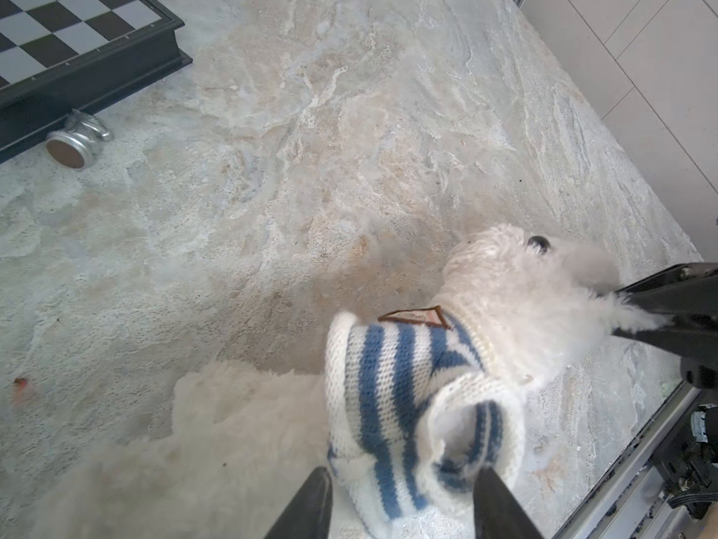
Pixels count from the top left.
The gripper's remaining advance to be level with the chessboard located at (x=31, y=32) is 277 mm.
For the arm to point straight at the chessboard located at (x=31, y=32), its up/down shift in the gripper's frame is 146 mm up.
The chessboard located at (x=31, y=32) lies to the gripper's left.
